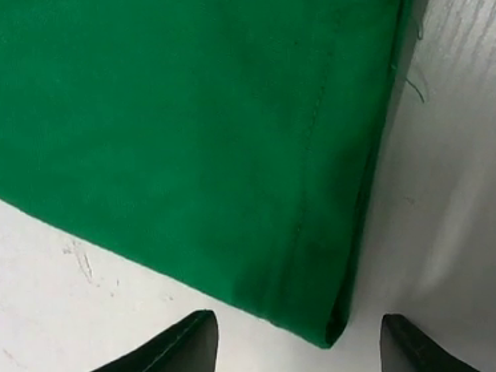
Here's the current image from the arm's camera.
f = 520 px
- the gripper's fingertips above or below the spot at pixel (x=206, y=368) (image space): Above
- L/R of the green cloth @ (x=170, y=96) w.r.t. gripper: Left
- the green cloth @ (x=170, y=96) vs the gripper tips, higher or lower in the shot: Higher
